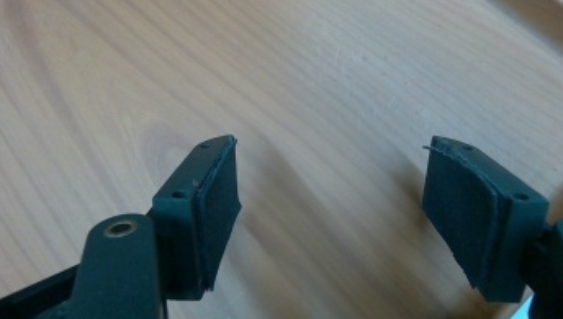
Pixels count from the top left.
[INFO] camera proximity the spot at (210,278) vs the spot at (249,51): the spot at (210,278)
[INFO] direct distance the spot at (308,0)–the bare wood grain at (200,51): 4.4cm
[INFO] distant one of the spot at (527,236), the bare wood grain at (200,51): the bare wood grain at (200,51)
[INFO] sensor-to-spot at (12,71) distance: 14.1cm
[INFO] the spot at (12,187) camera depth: 13.3cm
